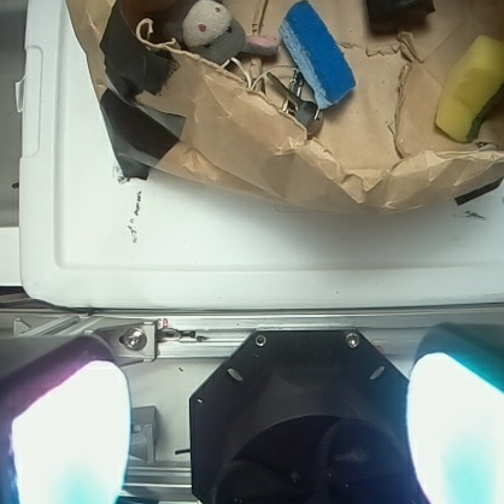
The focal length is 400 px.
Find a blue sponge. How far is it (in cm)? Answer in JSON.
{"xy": [316, 52], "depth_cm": 26.1}
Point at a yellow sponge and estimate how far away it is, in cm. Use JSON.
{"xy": [475, 87], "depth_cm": 24.0}
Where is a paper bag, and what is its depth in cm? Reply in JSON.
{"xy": [283, 171], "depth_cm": 17.3}
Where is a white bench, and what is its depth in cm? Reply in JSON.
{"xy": [309, 251], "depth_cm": 27.9}
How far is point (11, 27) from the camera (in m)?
0.32
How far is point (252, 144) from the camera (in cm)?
16.8
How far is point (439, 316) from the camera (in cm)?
27.7
